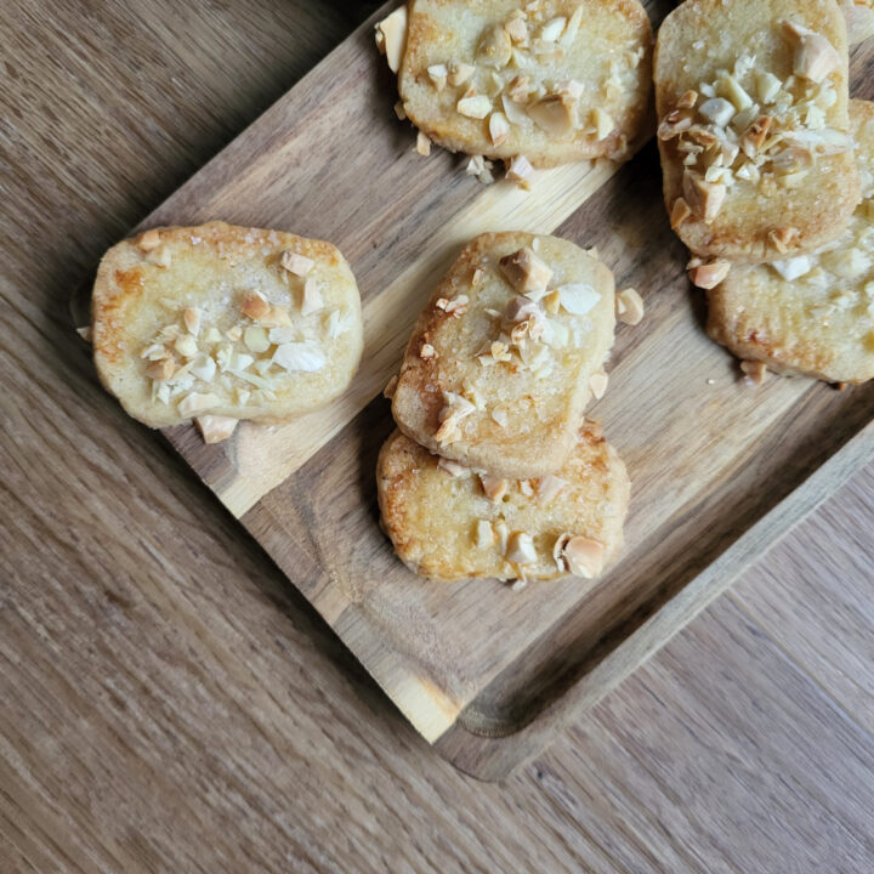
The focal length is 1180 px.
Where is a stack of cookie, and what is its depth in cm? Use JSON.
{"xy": [506, 420], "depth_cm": 25.2}
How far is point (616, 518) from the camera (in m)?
0.261
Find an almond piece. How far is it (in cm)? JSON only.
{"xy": [393, 38], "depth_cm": 25.9}
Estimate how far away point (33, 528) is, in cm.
27.9
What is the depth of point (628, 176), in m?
0.269
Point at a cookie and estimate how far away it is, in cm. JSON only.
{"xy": [223, 324], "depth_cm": 25.5}
